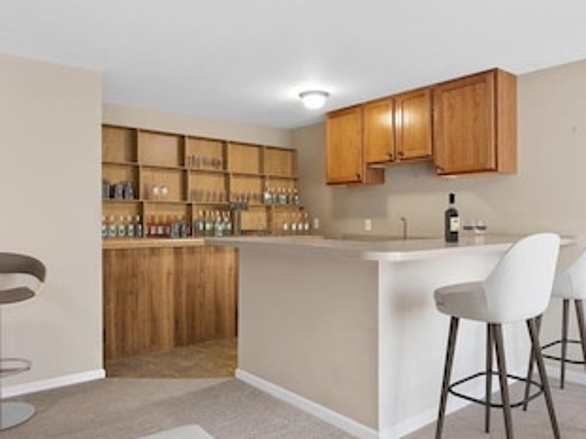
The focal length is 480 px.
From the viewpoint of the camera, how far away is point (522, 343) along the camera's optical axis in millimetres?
3588

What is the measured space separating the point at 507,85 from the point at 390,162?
48.2 inches

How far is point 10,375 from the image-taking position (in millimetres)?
3294

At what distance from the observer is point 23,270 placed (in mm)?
3197

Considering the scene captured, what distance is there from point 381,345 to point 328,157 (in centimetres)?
287

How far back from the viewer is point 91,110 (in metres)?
3.67

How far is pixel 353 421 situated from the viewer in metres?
2.76

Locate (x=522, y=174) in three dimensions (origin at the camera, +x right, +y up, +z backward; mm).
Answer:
(1827, 364, -3814)

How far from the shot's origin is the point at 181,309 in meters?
4.80

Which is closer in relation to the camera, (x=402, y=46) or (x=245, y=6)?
(x=245, y=6)

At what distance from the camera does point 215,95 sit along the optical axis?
14.7 feet

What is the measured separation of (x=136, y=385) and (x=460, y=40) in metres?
3.34

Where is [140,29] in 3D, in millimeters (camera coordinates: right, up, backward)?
(-946, 1180, -2912)

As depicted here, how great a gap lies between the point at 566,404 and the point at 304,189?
381 cm

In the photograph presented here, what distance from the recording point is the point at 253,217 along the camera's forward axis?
5869 millimetres

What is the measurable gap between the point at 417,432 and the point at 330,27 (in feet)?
8.02

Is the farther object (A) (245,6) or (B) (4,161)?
(B) (4,161)

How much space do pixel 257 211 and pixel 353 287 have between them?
327 centimetres

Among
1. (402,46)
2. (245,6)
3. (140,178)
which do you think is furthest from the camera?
(140,178)

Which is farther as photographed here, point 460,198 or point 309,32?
point 460,198

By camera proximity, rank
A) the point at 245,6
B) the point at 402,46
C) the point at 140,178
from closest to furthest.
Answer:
the point at 245,6, the point at 402,46, the point at 140,178

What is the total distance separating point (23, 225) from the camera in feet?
11.1

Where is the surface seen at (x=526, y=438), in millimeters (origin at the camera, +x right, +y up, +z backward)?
(1283, -1199, -2670)
